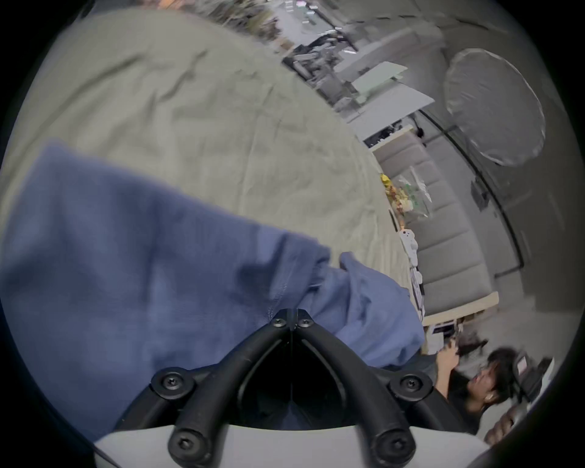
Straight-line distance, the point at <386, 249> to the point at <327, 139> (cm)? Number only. 31
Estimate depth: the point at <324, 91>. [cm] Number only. 397
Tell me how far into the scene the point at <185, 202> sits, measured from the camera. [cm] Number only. 10
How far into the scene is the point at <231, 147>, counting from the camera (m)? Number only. 0.14
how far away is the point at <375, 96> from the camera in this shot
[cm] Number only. 256
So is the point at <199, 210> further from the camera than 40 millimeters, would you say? Yes
